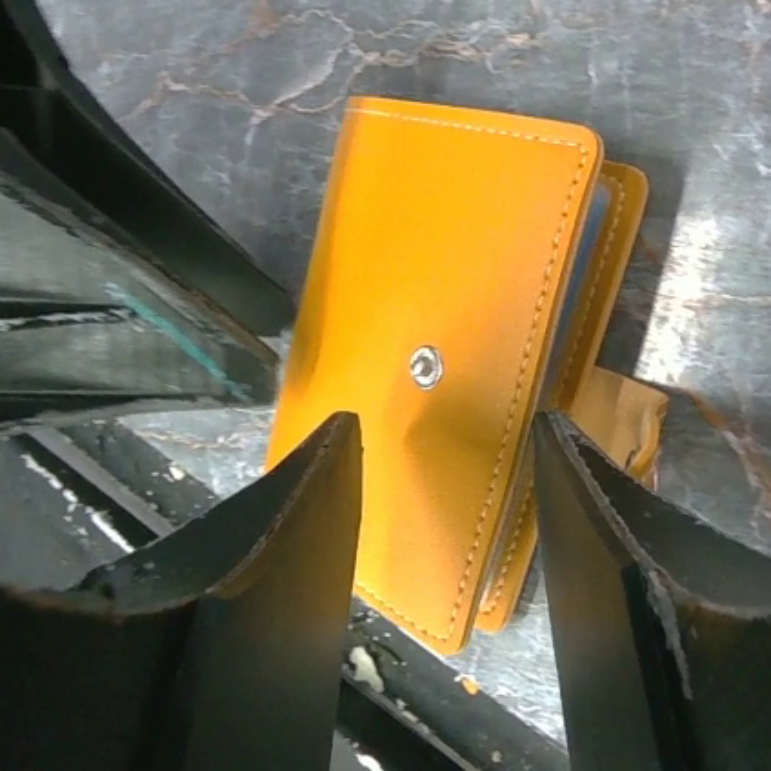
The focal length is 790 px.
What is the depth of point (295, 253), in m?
0.21
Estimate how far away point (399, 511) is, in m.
0.17
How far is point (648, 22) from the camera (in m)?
0.16
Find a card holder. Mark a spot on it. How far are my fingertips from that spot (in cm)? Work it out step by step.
Where the fingertips would meet: pixel (448, 428), depth ≈ 14.9 cm
Card holder: pixel (455, 220), depth ≈ 15.7 cm
Forward = object depth − fingertip depth = 15.7 − 14.9 = 0.8 cm
Right of the fingertips ≈ 0.1 cm
Down from the fingertips ≈ -4.0 cm
Distance = √(forward² + right² + down²) = √(0.8² + 0.1² + (-4.0)²) = 4.1 cm
